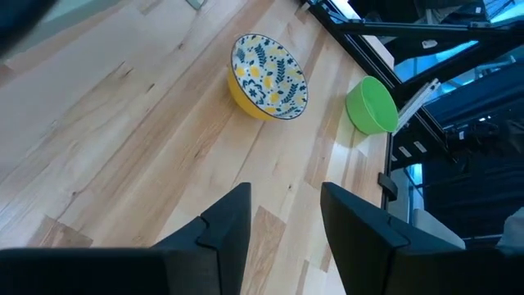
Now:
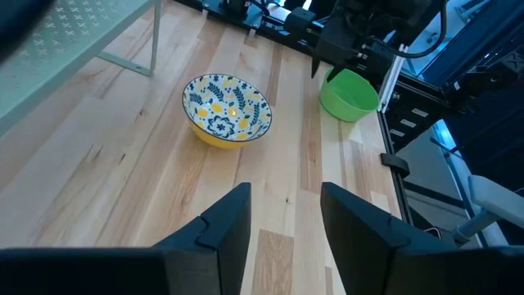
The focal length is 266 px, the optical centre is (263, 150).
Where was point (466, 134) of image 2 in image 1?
[436, 177]
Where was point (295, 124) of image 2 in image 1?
[317, 116]
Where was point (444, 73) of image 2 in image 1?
[440, 115]
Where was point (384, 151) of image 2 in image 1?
[382, 171]
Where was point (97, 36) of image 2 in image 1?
out of view
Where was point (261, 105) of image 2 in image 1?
[300, 87]
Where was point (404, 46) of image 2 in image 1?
[438, 81]
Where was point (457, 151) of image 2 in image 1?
[421, 188]
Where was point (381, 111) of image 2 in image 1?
[391, 132]
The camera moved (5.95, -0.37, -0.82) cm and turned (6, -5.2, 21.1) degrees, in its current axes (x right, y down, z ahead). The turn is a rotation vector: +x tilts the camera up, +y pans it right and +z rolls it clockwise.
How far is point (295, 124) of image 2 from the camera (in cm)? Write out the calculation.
Same point in image 1: (317, 116)
Lens distortion: small
With the camera's turn undone = (317, 116) rotated by (-6, 5.2, -21.1) degrees = (330, 121)
Shift in x = 330 - 295 = 35 px
Pixels from centre = 330 - 263 = 67 px
Depth = (focal length × move right - pixels from centre × move ahead) / shift = (266 × 5.95 - 67 × (-0.82)) / 35 = (1582.7 - (-54.94)) / 35 = 1637.64 / 35 = 46.8 cm
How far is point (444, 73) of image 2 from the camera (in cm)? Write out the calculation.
Same point in image 1: (440, 115)
Lens distortion: small
With the camera's turn undone = (440, 115) rotated by (-6, 5.2, -21.1) degrees = (451, 73)
Shift in x = 451 - 444 = 7 px, too small to triangulate
Estimated depth ≈ 254.6 cm
